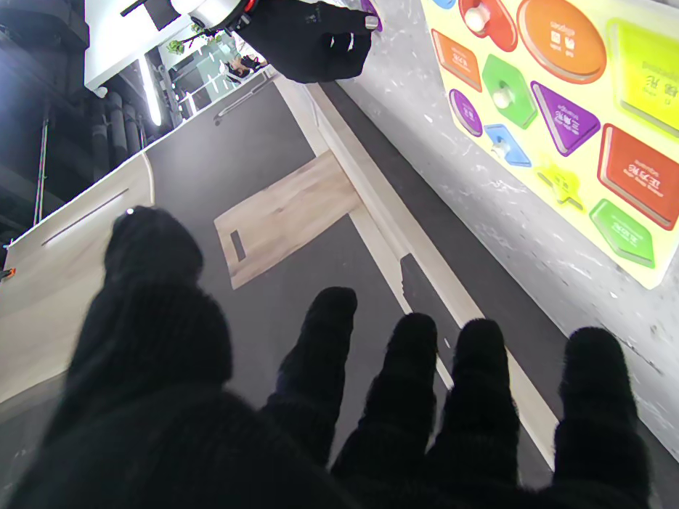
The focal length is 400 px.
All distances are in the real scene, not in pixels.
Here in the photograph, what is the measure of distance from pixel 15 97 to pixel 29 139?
12.22 inches

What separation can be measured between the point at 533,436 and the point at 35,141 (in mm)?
3613

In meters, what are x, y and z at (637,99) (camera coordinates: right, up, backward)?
(0.131, 0.068, -0.173)

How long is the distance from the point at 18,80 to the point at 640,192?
12.621 feet

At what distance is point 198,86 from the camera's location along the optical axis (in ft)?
11.954

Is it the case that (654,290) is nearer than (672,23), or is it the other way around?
(672,23)

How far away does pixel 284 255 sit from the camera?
775 mm

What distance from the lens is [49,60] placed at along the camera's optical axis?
3.089 metres

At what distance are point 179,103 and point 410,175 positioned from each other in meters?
3.496

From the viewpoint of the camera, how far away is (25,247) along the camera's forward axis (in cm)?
115.6

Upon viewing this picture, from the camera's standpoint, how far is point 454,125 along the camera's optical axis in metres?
0.363

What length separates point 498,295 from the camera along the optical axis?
568 mm

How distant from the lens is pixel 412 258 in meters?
0.659

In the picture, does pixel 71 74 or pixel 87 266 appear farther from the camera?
pixel 71 74

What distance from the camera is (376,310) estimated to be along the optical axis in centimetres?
64.4

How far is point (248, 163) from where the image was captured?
96.0 cm

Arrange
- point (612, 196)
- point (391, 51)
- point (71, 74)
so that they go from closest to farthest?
point (612, 196) < point (391, 51) < point (71, 74)

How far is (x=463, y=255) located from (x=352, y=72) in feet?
1.059

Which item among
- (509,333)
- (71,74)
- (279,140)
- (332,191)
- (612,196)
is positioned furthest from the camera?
(71,74)

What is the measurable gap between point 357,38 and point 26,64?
143.56 inches

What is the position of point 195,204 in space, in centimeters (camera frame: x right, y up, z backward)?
(-34.8, 12.2, -95.7)

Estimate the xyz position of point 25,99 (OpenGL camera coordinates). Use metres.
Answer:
(-2.321, 1.142, -2.875)

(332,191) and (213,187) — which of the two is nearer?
(332,191)
